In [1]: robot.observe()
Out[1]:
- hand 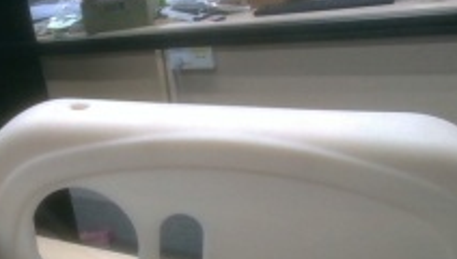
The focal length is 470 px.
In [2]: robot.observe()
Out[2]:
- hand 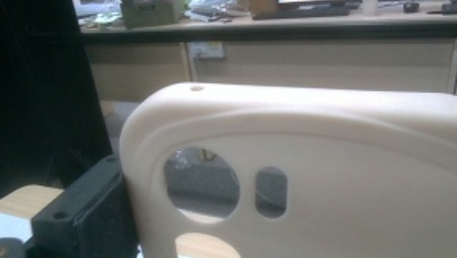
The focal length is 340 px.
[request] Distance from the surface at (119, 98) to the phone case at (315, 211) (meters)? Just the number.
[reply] 2.09
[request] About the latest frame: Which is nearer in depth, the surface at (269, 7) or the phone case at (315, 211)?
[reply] phone case at (315, 211)
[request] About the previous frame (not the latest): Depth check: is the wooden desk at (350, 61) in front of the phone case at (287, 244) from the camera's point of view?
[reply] no
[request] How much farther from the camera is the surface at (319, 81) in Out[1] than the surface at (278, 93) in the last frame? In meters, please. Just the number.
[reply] 1.52
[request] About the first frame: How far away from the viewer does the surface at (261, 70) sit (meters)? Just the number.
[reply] 1.65
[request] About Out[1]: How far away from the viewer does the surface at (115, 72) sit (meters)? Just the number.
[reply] 1.86
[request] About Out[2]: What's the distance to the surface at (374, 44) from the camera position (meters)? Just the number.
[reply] 1.35
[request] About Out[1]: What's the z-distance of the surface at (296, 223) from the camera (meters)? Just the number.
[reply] 0.07
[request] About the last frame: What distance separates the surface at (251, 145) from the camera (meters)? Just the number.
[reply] 0.07
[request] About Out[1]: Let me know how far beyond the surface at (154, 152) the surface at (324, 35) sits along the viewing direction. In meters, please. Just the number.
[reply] 1.35
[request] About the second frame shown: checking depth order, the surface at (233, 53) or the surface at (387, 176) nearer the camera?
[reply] surface at (387, 176)
